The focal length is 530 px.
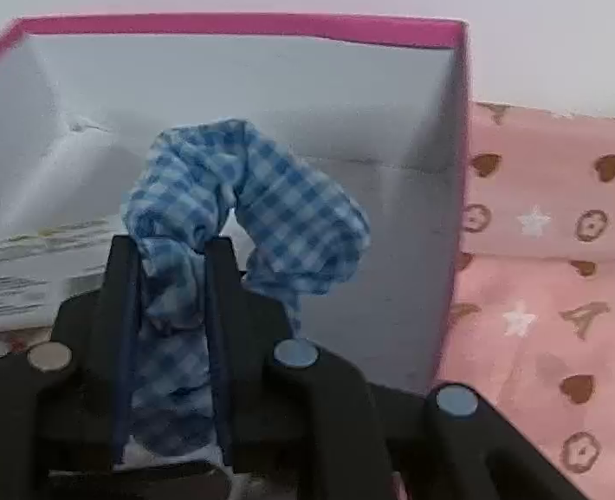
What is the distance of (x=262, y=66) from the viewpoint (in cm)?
28.4

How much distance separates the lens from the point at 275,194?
0.430 feet

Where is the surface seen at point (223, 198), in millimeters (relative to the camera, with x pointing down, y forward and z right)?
(-12, 121, -19)

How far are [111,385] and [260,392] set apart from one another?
0.076 ft

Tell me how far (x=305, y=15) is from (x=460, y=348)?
18.5cm

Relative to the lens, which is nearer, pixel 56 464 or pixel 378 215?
pixel 56 464

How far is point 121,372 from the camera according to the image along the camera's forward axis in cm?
7.9

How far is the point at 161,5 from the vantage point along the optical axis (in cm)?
30.6

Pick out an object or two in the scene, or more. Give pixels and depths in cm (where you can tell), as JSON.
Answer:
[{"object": "open pink-edged box", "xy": [235, 31], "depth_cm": 26.9}, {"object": "blue gingham scrunchie", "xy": [242, 217]}]

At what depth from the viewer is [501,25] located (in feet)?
0.85

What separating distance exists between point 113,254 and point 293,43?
0.650 ft

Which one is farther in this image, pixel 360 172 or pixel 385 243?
pixel 360 172

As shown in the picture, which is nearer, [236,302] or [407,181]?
[236,302]

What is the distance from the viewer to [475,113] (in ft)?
0.94

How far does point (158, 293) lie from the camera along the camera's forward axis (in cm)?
11.0

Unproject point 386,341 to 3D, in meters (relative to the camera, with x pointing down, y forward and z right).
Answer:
(0.047, 0.264, 0.041)

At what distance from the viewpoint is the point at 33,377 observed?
71 mm

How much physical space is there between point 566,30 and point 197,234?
9.46 inches
